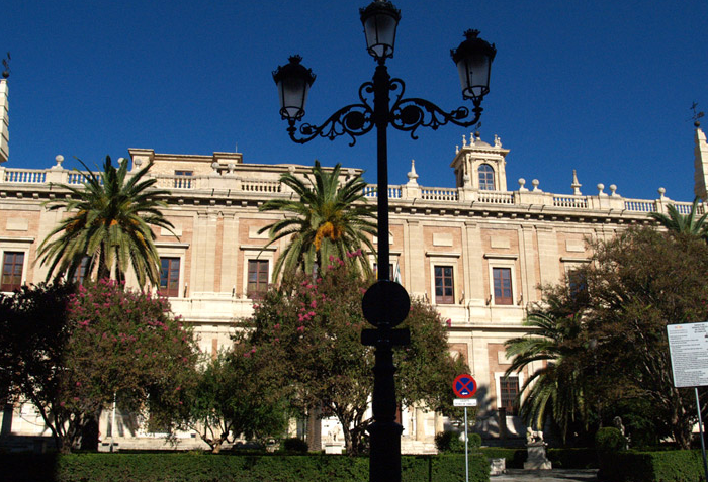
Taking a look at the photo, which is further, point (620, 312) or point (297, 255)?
point (297, 255)

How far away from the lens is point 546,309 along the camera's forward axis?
29.1 m

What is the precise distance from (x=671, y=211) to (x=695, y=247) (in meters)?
12.9

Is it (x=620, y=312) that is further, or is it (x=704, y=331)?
(x=620, y=312)

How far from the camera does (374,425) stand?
249 inches

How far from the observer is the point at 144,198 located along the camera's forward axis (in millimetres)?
25825

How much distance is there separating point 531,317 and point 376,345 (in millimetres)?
23260

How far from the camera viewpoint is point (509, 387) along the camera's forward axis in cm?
3331

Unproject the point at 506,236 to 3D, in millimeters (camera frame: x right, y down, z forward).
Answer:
(7956, -211, 35738)

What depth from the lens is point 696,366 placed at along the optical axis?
41.1 feet

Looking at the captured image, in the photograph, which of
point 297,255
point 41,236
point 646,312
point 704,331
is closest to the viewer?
point 704,331

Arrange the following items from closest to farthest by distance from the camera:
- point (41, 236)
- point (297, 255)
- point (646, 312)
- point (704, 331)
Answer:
point (704, 331), point (646, 312), point (297, 255), point (41, 236)

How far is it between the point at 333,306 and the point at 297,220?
8.47 m

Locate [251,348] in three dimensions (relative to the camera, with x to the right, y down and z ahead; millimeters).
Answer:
(-2834, 2959, 18806)

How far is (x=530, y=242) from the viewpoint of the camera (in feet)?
117

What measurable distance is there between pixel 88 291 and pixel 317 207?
890 centimetres

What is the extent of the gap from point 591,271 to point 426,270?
14.2 m

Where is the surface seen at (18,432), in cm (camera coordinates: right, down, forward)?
(-1408, 807, 2853)

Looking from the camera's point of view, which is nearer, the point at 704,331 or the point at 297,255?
the point at 704,331

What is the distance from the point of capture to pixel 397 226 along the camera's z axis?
3477 centimetres

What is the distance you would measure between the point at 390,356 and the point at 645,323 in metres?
14.5

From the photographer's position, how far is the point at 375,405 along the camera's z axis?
648 centimetres

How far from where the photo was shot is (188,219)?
109 ft
